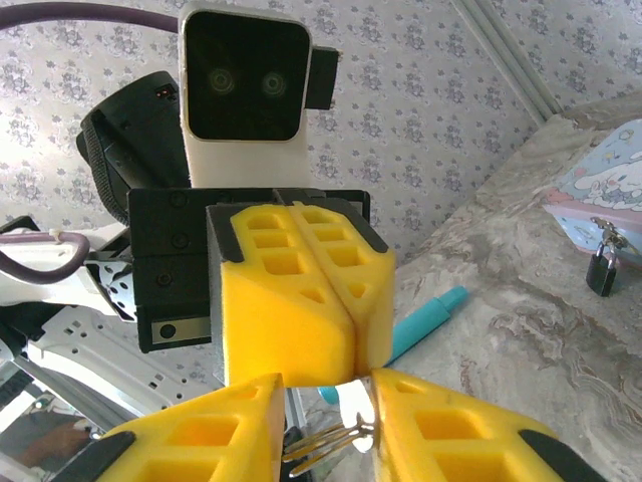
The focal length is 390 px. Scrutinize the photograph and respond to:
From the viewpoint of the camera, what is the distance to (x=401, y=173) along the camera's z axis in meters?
0.746

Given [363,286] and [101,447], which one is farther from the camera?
[363,286]

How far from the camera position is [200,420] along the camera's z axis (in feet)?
0.234

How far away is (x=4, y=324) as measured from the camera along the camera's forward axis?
13.43 inches

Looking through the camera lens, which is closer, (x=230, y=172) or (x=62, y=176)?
(x=230, y=172)

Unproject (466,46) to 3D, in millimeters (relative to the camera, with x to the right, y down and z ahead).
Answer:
(276, -372, 747)

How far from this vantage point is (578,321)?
0.366 metres

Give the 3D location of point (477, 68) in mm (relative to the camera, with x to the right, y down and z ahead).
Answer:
(300, -332, 753)

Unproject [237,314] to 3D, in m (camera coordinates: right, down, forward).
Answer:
(-0.020, 0.018, 0.093)

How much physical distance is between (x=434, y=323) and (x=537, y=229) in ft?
0.617

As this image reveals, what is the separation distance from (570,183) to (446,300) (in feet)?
0.657

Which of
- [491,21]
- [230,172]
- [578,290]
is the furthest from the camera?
[491,21]

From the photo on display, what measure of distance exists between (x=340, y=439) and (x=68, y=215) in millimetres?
707

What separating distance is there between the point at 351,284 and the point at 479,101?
0.781 m

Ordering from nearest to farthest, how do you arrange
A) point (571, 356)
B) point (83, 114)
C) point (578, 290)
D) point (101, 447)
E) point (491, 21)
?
point (101, 447) < point (571, 356) < point (578, 290) < point (83, 114) < point (491, 21)

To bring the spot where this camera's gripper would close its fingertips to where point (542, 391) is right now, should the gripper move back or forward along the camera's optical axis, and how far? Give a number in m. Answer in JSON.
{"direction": "forward", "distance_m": 0.246}

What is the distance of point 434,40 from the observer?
0.737 meters

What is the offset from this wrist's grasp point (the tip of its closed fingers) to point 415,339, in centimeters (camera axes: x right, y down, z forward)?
(12.0, 9.4, 41.7)

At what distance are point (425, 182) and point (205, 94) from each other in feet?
2.213

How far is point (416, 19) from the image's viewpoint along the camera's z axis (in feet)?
2.387

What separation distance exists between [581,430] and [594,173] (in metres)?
0.245

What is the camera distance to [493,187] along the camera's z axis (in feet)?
2.336

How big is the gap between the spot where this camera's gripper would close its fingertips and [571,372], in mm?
329

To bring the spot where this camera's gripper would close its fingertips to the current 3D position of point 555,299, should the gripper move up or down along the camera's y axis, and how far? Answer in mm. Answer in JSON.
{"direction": "down", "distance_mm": 27}

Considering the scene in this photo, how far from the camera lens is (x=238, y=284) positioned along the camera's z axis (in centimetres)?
9.1

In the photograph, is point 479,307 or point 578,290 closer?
point 578,290

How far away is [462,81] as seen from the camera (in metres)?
0.751
